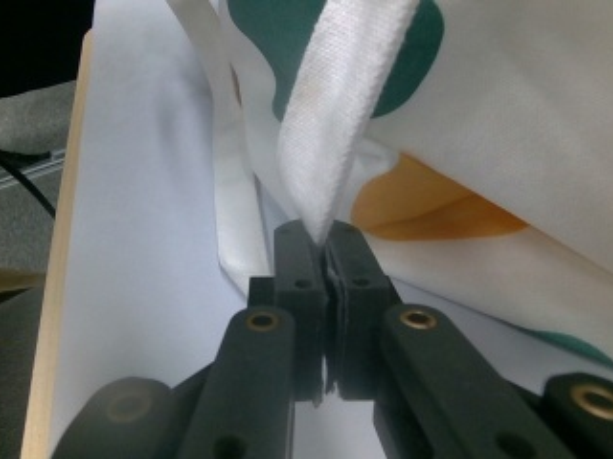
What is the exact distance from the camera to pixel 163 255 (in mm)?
217

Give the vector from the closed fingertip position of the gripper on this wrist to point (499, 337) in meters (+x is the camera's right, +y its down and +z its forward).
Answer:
(0.076, 0.037, 0.059)

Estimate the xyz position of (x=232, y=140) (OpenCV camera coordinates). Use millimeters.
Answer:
(-45, -54, 250)

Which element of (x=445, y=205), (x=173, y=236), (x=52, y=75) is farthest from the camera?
(x=52, y=75)

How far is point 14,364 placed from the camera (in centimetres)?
28.5

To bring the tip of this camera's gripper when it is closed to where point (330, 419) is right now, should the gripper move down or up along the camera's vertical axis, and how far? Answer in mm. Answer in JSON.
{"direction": "down", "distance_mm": 68}

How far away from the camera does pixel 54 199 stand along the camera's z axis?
1171 millimetres

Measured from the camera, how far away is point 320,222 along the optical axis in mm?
99

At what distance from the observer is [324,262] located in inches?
3.72

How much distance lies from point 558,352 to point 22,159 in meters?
1.497

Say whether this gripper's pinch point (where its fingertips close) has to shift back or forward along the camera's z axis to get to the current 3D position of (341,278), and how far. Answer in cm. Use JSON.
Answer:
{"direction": "back", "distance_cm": 3.1}

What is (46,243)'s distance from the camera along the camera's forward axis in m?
1.091

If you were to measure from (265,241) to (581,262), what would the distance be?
137mm

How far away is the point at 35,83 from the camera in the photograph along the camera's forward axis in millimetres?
1257

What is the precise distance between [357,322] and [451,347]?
19mm

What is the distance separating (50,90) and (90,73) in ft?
4.756

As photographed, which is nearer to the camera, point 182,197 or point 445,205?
point 445,205

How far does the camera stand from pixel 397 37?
77 millimetres

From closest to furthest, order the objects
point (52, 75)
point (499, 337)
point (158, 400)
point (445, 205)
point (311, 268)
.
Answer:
point (158, 400) < point (311, 268) < point (499, 337) < point (445, 205) < point (52, 75)

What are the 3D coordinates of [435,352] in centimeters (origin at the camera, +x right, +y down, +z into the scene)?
(1.9, 1.8, 6.3)

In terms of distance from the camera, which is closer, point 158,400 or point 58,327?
point 158,400

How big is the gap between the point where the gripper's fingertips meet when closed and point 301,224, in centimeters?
0.8

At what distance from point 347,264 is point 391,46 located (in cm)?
4.3

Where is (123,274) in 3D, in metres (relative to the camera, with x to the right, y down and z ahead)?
(-0.097, 0.024, 0.214)

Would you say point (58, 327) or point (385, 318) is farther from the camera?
point (58, 327)

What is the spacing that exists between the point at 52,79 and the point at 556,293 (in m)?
1.507

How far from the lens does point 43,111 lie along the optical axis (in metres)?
1.416
